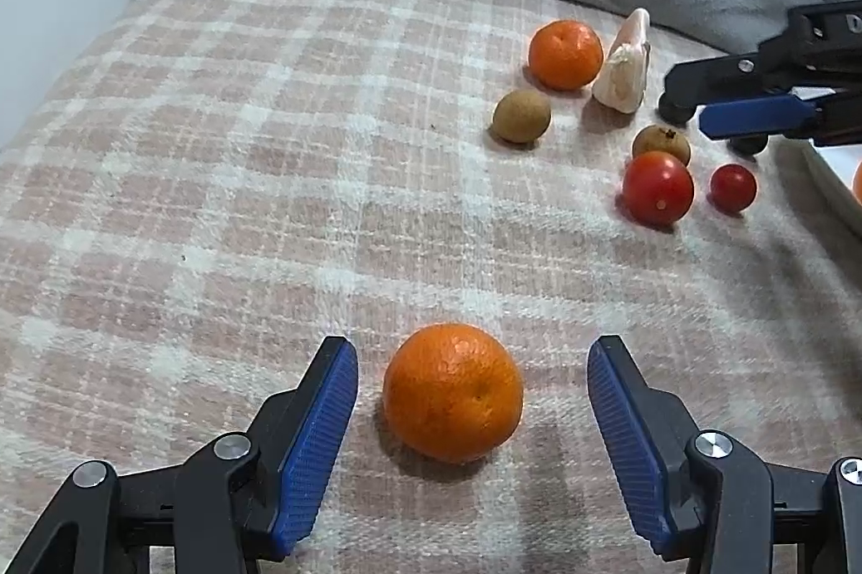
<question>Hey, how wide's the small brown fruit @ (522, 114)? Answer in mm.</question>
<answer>26 mm</answer>
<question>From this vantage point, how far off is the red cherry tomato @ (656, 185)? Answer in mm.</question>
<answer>201 mm</answer>
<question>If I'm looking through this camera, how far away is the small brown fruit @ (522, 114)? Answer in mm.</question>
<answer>225 mm</answer>
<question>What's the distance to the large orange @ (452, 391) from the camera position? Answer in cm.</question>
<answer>11.5 cm</answer>
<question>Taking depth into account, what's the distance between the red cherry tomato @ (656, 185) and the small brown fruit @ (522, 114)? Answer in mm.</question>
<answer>67 mm</answer>
